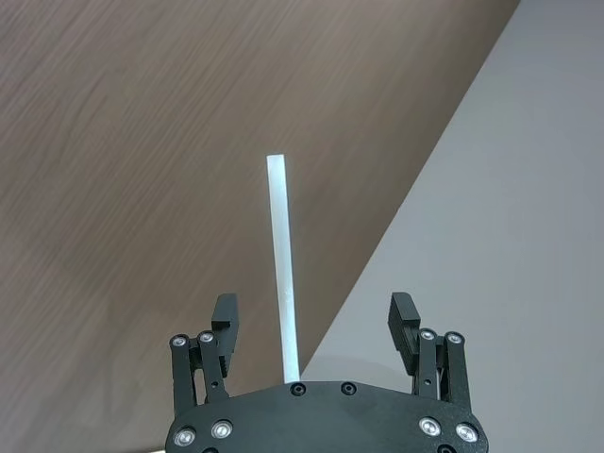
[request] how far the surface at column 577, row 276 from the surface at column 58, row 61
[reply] About 79.4 cm.
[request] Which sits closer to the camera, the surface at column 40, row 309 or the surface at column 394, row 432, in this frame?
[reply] The surface at column 394, row 432.
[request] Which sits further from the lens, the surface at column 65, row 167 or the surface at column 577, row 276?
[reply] The surface at column 577, row 276.
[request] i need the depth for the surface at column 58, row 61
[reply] About 25.5 cm.
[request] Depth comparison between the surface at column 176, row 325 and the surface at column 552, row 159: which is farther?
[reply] The surface at column 552, row 159.
